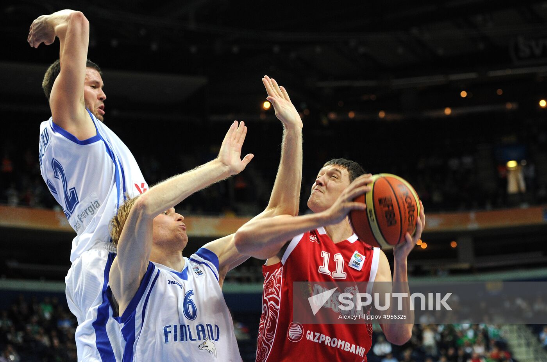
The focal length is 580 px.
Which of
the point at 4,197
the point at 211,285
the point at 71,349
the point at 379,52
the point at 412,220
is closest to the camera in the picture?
the point at 412,220

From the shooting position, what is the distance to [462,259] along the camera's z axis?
27.9m

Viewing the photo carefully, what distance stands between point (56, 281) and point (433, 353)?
13.6 meters

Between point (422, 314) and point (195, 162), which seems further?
point (195, 162)

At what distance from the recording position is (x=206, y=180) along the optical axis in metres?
3.21

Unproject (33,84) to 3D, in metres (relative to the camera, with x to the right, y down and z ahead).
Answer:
(-10.12, -4.06, 24.62)

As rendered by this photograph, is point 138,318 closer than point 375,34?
Yes

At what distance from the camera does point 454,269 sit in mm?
25766

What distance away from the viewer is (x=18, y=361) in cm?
1536

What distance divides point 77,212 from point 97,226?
240 millimetres

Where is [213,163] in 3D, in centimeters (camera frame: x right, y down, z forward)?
(-34, -10, 332)

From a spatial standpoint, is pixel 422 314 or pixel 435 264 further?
pixel 435 264

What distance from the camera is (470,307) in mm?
23344

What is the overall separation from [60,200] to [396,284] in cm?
240

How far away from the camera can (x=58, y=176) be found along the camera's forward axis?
157 inches

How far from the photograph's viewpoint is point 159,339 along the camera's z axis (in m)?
3.46

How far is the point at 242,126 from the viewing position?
3639 millimetres

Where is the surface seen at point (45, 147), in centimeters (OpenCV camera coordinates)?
(-155, -23, 398)

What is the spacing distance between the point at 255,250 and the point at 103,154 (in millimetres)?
1375

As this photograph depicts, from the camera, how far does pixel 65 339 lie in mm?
17109

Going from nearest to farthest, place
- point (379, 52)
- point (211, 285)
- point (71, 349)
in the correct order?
point (211, 285)
point (71, 349)
point (379, 52)

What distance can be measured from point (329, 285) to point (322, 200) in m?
0.53

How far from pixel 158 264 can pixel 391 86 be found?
24.7 metres
